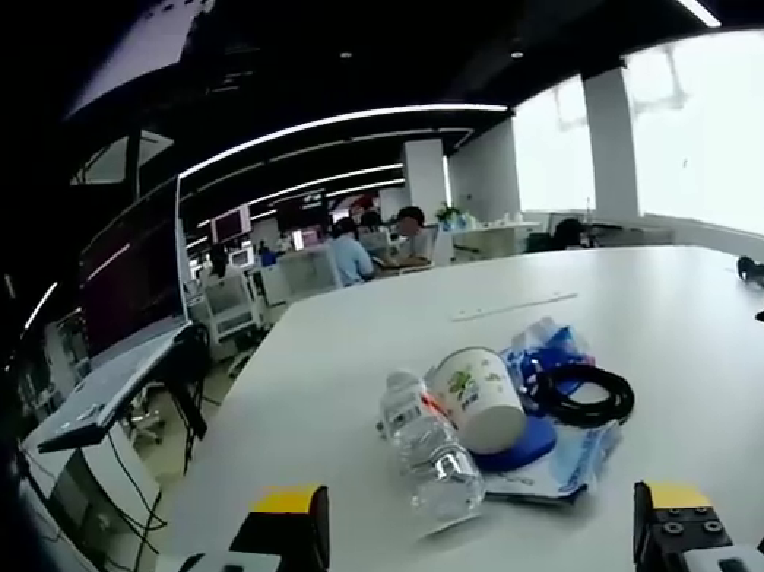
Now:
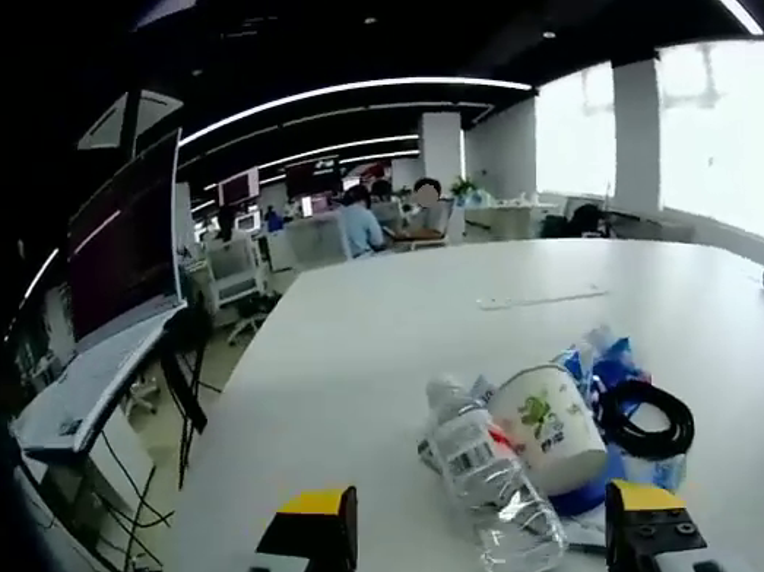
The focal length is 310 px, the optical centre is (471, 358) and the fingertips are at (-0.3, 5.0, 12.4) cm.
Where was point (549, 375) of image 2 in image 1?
[475, 354]
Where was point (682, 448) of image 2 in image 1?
[618, 416]
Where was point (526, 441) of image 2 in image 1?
[453, 406]
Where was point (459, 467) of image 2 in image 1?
[395, 425]
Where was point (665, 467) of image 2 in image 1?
[596, 432]
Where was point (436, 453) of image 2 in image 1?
[384, 423]
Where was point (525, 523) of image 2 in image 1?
[451, 474]
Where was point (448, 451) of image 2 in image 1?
[389, 416]
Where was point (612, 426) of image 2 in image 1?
[549, 402]
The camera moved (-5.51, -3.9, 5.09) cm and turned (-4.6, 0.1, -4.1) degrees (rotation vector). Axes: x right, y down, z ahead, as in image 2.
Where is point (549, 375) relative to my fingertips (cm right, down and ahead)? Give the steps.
Same point in image 1: (475, 354)
Lens distortion: small
Corrected for the turn = (475, 354) rotated by (4.6, -0.1, 4.1) degrees = (476, 329)
Disparity in x = 476 - 549 = -73 px
Pixels from centre = 476 - 471 = 5 px
Depth = (focal length * move right - pixels from centre * move ahead) / disparity = (310 * (-5.51) - 5 * 5.09) / (-73) = (-1708.1 - 25.45) / (-73) = -1733.55 / (-73) = 23.7 cm
Right of the camera ≈ 6.2 cm
Down from the camera ≈ 1.4 cm
From the fingertips = (right, down, depth) - fingertips = (6.2, 1.4, 23.7) - (-0.3, 5.0, 12.4) = (6.5, -3.6, 11.3) cm
Between the fingers? no
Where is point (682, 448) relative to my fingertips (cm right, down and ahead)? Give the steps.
Same point in image 1: (618, 416)
Lens distortion: too large to triangulate
Depth ≈ 23.0 cm
Right of the camera ≈ 19.7 cm
Down from the camera ≈ 8.4 cm
From the fingertips = (right, down, depth) - fingertips = (19.7, 8.4, 23.0) - (-0.3, 5.0, 12.4) = (20.0, 3.4, 10.6) cm
Between the fingers? no
